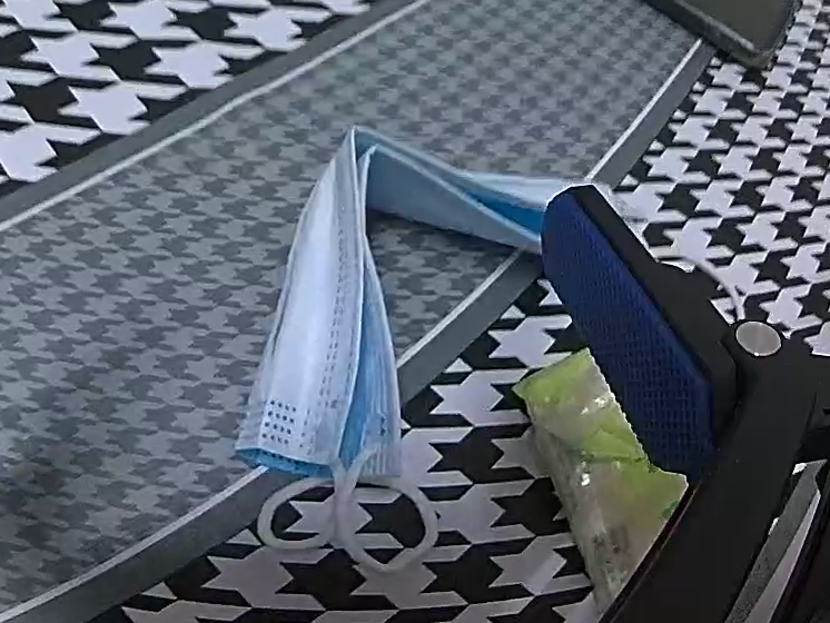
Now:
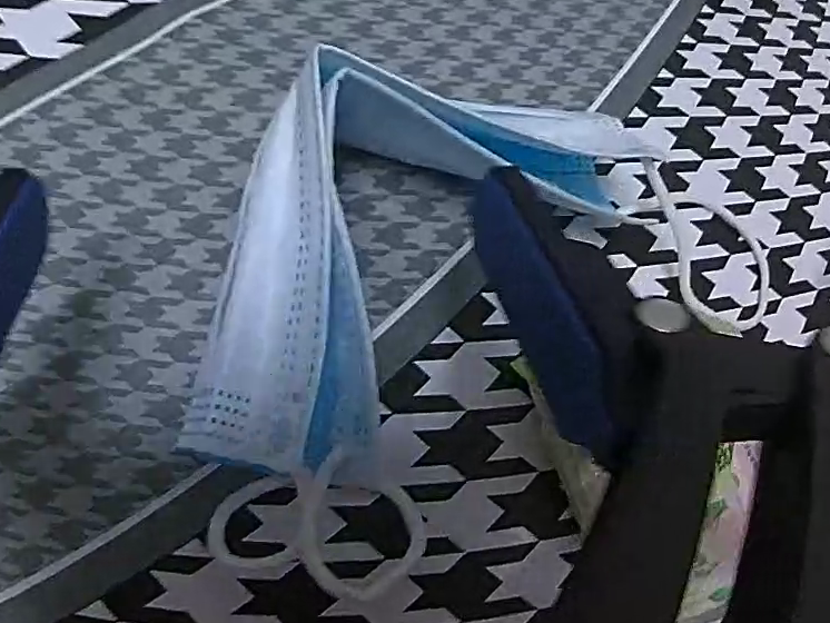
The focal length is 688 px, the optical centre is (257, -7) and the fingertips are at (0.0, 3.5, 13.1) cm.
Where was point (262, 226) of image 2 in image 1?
[307, 271]
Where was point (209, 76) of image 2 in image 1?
[260, 151]
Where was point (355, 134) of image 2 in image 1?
[383, 200]
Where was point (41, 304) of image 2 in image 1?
[116, 337]
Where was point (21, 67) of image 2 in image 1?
[96, 140]
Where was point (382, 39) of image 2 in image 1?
[407, 120]
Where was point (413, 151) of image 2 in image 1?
[432, 214]
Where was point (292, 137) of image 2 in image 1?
[332, 199]
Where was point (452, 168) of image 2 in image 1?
[465, 228]
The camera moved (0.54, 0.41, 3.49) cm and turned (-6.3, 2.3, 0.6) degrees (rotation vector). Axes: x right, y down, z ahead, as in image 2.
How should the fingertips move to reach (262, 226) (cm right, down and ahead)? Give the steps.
Same point in image 1: (307, 271)
Lens distortion: too large to triangulate
Depth ≈ 13.0 cm
Right of the camera ≈ 0.1 cm
Down from the camera ≈ 4.6 cm
From the fingertips = (right, down, depth) - fingertips = (0.1, 4.6, 13.0) - (0.0, 3.5, 13.1) = (0.1, 1.1, -0.1) cm
Between the fingers? maybe
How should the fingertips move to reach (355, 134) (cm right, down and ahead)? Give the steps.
Same point in image 1: (383, 200)
Lens distortion: too large to triangulate
Depth ≈ 16.3 cm
Right of the camera = (x - centre x) · depth / focal length = (355 - 257) · 16.3 / 688 = 2.3 cm
Down from the camera = (y - centre y) · depth / focal length = (134 - (-7)) · 16.3 / 688 = 3.3 cm
From the fingertips = (right, down, depth) - fingertips = (2.3, 3.3, 16.3) - (0.0, 3.5, 13.1) = (2.3, -0.2, 3.2) cm
Between the fingers? no
